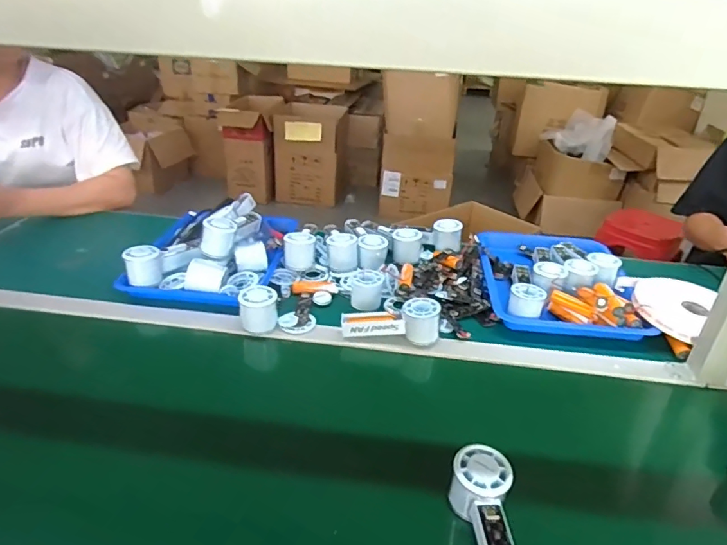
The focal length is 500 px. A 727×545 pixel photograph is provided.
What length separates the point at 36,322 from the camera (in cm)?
109.5

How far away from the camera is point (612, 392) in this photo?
75.0 cm

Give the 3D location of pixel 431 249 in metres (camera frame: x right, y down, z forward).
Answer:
(0.141, -0.048, 1.039)

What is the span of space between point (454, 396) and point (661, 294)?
386 millimetres

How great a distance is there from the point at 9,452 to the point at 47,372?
2.051 ft

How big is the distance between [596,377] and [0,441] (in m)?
0.838

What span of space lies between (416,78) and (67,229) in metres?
1.812

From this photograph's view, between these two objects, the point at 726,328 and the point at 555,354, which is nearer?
the point at 726,328

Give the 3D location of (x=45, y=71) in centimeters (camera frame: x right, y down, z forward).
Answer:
(-68.6, -43.5, 108.2)

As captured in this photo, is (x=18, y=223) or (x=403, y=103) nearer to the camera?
(x=18, y=223)

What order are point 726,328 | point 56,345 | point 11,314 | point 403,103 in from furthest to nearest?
point 403,103 → point 56,345 → point 11,314 → point 726,328

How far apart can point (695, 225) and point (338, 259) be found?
89.4 cm

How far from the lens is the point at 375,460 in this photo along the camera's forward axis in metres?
0.671

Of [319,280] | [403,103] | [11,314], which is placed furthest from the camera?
[403,103]

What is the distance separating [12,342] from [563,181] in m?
2.479

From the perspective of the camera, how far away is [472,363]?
31.12 inches

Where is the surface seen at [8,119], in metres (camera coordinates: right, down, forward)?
(-0.768, -0.332, 1.084)

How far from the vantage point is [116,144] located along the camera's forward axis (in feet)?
3.913

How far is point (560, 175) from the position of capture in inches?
105.11

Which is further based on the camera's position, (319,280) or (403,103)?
(403,103)

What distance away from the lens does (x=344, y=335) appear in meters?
0.770

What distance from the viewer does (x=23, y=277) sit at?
925mm

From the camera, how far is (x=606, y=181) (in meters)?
2.500
